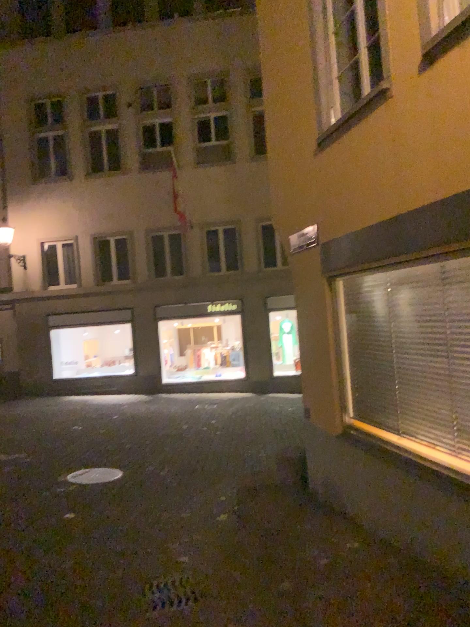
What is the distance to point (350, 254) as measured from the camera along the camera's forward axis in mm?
4359

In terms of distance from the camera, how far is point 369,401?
4625 mm

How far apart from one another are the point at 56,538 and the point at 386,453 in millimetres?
3018

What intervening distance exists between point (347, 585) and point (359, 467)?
1.03 meters

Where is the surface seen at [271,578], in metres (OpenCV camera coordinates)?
(0.27, 1.93, 3.70)

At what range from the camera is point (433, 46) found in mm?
3096

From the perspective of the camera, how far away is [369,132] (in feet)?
12.8

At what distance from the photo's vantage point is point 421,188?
334 cm

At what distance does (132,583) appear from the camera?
3834 millimetres

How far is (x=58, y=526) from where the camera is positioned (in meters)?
4.97

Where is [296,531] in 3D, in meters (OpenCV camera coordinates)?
(0.53, 1.93, 4.47)

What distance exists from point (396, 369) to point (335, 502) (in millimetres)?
1466

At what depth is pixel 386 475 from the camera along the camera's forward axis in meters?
3.99

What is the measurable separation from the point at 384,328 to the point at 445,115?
1.75 metres

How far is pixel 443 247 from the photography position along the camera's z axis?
10.4 ft

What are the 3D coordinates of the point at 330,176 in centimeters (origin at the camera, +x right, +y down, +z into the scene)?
(84, -114, 455)

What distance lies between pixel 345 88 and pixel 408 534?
3.60 meters
